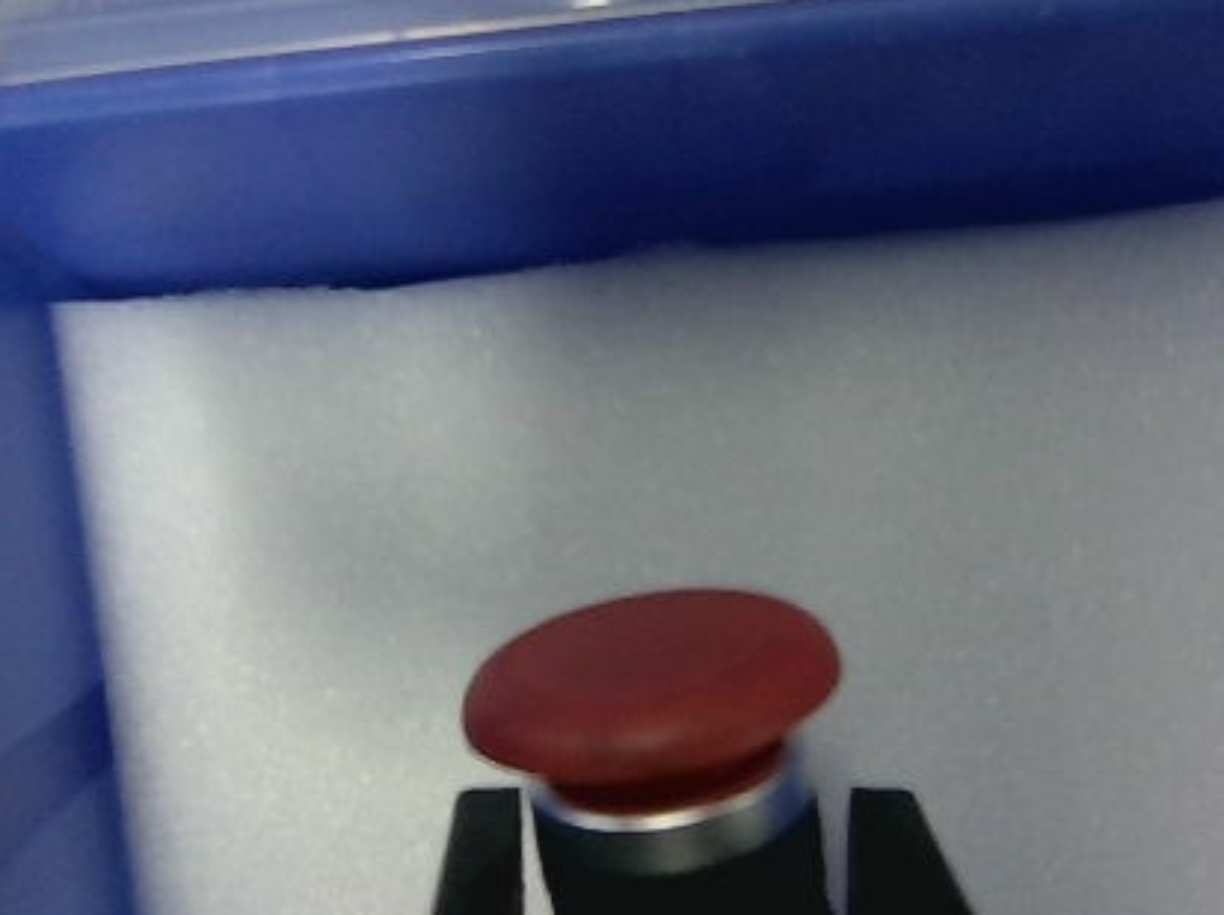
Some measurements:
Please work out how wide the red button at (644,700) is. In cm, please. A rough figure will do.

around 4cm

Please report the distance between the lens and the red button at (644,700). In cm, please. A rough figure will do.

around 14cm

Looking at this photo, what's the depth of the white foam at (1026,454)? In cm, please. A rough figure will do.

around 20cm

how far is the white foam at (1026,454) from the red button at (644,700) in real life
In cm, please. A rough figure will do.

around 8cm

